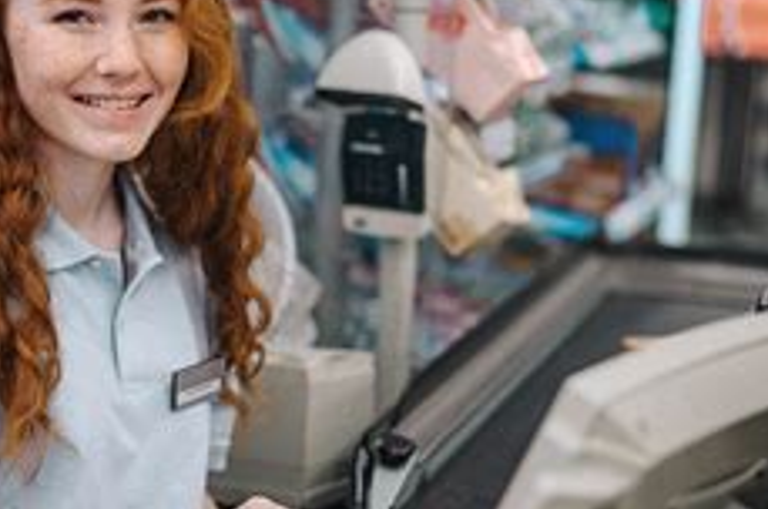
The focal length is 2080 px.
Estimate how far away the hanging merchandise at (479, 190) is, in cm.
339.8
